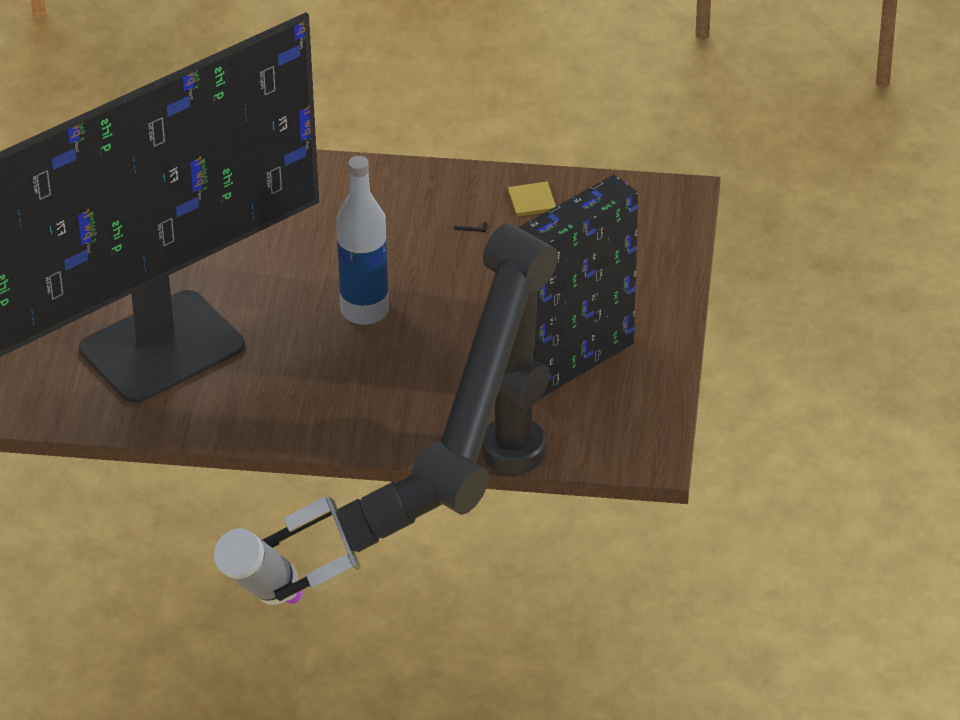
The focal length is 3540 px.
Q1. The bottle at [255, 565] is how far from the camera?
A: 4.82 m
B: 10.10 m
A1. A: 4.82 m

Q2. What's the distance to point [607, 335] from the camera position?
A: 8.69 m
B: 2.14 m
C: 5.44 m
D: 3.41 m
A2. C: 5.44 m

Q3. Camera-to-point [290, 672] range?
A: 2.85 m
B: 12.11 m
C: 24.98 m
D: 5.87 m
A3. D: 5.87 m

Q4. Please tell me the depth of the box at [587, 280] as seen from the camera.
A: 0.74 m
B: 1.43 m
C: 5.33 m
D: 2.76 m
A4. C: 5.33 m

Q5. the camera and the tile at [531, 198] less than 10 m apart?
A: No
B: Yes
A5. B: Yes

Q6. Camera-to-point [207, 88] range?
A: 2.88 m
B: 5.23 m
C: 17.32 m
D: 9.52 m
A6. B: 5.23 m

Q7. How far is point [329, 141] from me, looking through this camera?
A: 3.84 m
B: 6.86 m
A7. B: 6.86 m

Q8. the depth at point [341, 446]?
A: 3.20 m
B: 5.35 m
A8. B: 5.35 m

